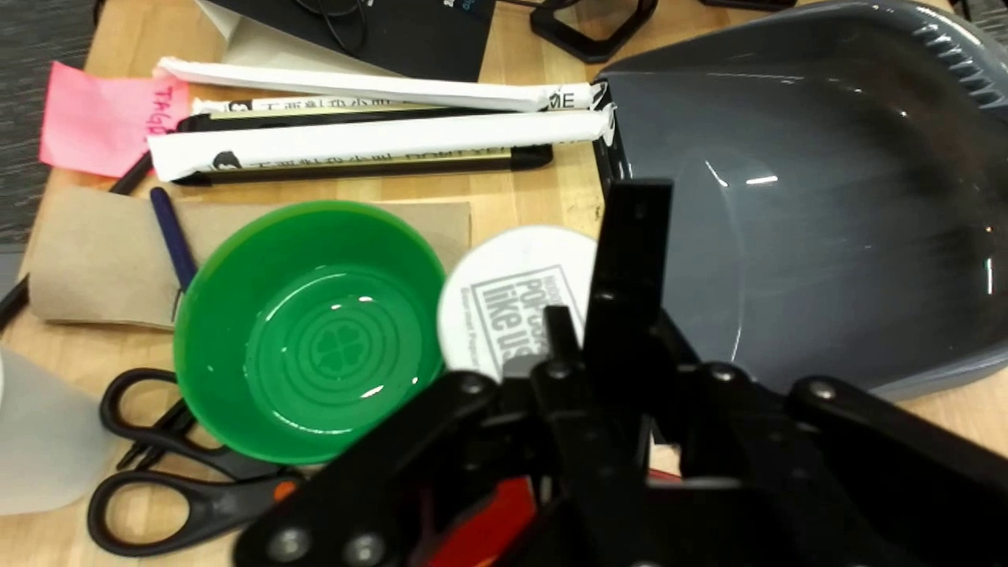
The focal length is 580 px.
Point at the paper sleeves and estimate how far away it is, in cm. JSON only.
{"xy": [378, 143], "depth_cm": 32.1}
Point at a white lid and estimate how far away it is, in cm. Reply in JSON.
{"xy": [512, 287], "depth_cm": 22.1}
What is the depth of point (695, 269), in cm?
31.3
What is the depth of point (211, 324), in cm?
26.6
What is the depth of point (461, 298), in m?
0.22
